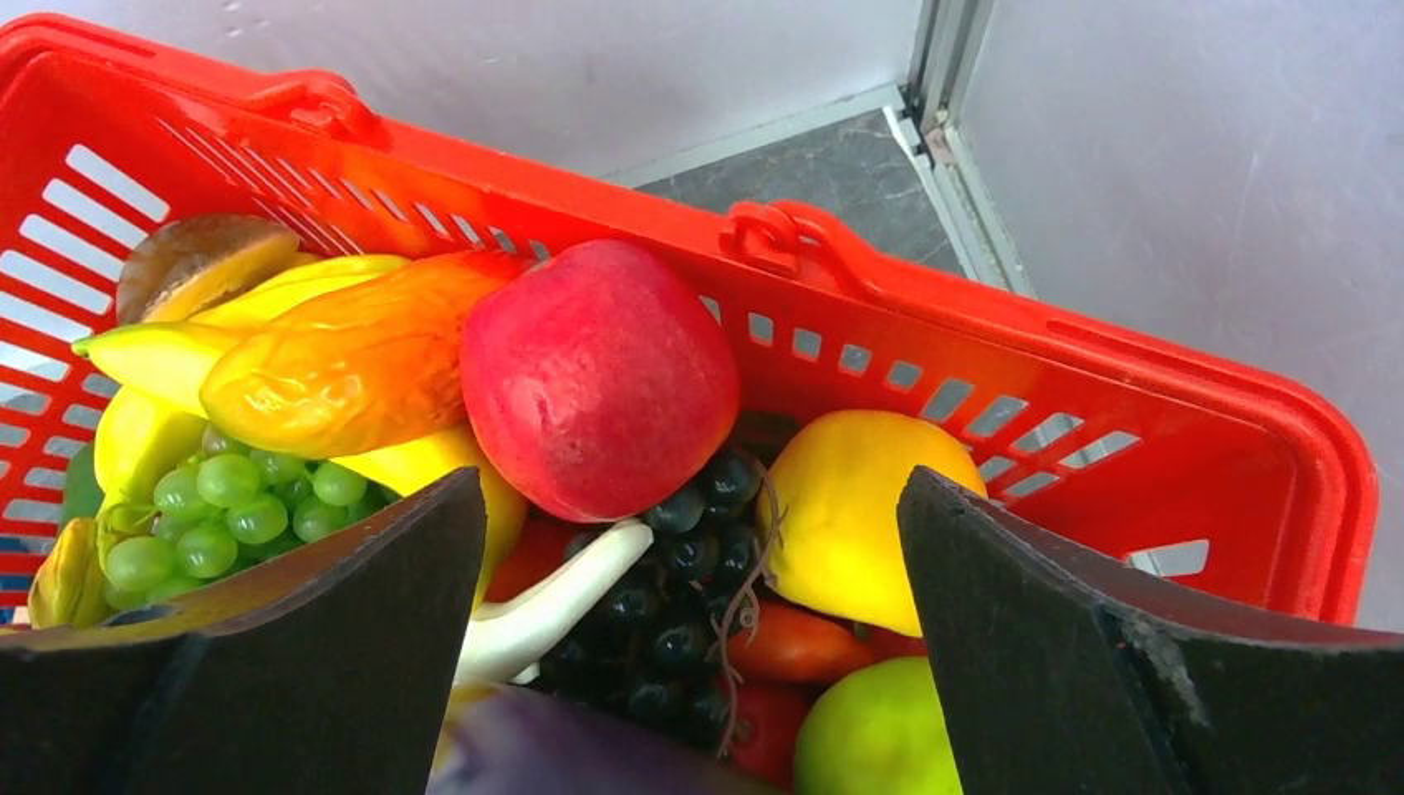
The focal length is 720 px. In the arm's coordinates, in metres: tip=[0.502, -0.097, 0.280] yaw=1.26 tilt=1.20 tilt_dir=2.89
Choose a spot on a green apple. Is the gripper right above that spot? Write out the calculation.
Green apple: pixel (875, 744)
Where the gripper would land: (725, 524)
Offset right in the image ≈ 0.042 m
Offset up in the image ≈ -0.062 m
Image right, in the arm's axes = (cos(yaw), sin(yaw)) = (cos(1.26), sin(1.26)) = (0.306, 0.952)
Image up, in the arm's axes = (-sin(yaw), cos(yaw)) = (-0.952, 0.306)
Move = offset right × image right + offset up × image up = 0.042 × (0.306, 0.952) + (-0.062) × (-0.952, 0.306) = (0.072, 0.021) m
Target = tip + move = (0.502, -0.097) + (0.072, 0.021) = (0.574, -0.076) m
Distance to move = √(0.072² + 0.021²) = 0.075 m
Lined up (within 0.02 m)? 0.075 ≥ 0.02, so no
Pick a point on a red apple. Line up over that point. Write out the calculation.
Red apple: pixel (601, 381)
Where the gripper would land: (725, 524)
Offset right in the image ≈ -0.024 m
Offset up in the image ≈ 0.028 m
Image right, in the arm's axes = (cos(yaw), sin(yaw)) = (cos(1.26), sin(1.26)) = (0.306, 0.952)
Image up, in the arm's axes = (-sin(yaw), cos(yaw)) = (-0.952, 0.306)
Move = offset right × image right + offset up × image up = -0.024 × (0.306, 0.952) + 0.028 × (-0.952, 0.306) = (-0.034, -0.014) m
Target = tip + move = (0.502, -0.097) + (-0.034, -0.014) = (0.468, -0.111) m
Distance to move = √((-0.034)² + (-0.014)²) = 0.037 m
Lined up before the move (within 0.02 m)? 0.037 ≥ 0.02, so no
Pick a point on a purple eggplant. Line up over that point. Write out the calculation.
Purple eggplant: pixel (528, 744)
Where the gripper would land: (725, 524)
Offset right in the image ≈ -0.042 m
Offset up in the image ≈ -0.056 m
Image right, in the arm's axes = (cos(yaw), sin(yaw)) = (cos(1.26), sin(1.26)) = (0.306, 0.952)
Image up, in the arm's axes = (-sin(yaw), cos(yaw)) = (-0.952, 0.306)
Move = offset right × image right + offset up × image up = -0.042 × (0.306, 0.952) + (-0.056) × (-0.952, 0.306) = (0.040, -0.057) m
Target = tip + move = (0.502, -0.097) + (0.040, -0.057) = (0.542, -0.154) m
Distance to move = √(0.040² + (-0.057)²) = 0.070 m
Lined up before the move (within 0.02 m)? 0.070 ≥ 0.02, so no
